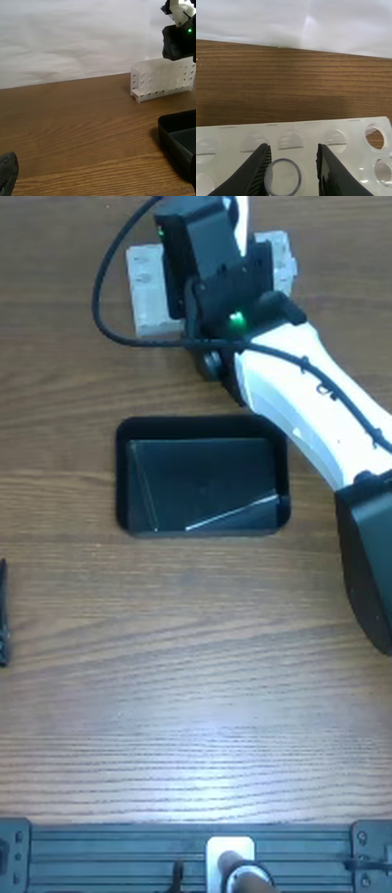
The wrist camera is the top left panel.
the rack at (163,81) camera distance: 48.1 centimetres
